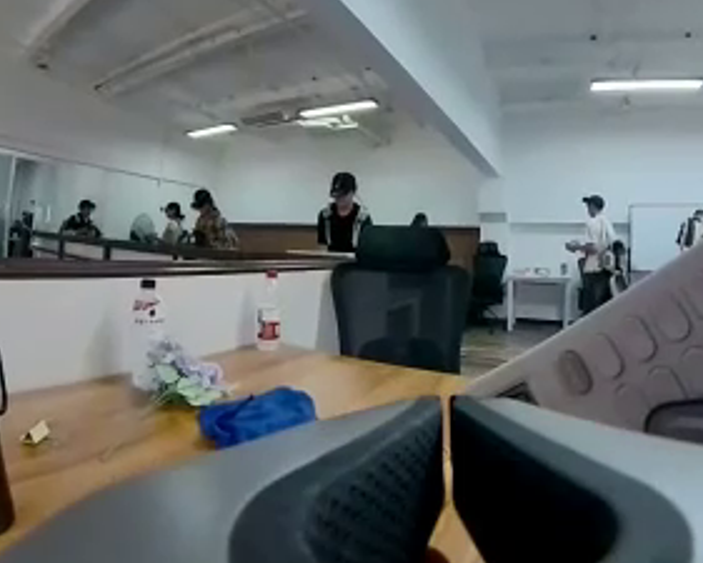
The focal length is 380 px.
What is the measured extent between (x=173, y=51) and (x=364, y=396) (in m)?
4.957

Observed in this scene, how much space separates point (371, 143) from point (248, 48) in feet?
6.940

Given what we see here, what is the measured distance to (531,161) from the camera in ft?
13.737

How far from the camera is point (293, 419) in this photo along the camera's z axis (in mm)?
627

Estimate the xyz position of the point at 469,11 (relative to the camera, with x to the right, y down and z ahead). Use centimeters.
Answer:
(99.0, -245.8, 276.4)

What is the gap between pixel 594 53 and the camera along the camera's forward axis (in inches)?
117.79

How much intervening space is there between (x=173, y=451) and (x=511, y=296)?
4.498 m

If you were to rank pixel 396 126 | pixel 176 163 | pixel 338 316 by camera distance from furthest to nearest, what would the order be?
1. pixel 176 163
2. pixel 396 126
3. pixel 338 316

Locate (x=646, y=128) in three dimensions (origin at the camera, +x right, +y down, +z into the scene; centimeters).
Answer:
(352.2, -177.5, 340.2)

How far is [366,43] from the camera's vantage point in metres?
1.668

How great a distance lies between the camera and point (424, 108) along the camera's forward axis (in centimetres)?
248.6

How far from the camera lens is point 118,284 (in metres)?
0.773

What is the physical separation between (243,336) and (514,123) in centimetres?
448.6

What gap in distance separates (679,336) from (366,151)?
5.484 metres

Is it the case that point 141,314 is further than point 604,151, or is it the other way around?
point 604,151

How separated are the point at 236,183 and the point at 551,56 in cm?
506.4

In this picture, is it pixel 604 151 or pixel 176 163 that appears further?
pixel 176 163

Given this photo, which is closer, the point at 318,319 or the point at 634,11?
the point at 318,319

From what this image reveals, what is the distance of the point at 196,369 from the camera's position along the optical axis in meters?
0.687

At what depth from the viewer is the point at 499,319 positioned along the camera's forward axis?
458.0 cm

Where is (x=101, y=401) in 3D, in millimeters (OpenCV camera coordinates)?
(-452, 224, 646)

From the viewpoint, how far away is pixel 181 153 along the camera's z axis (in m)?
6.075

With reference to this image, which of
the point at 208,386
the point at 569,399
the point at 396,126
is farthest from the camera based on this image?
the point at 396,126
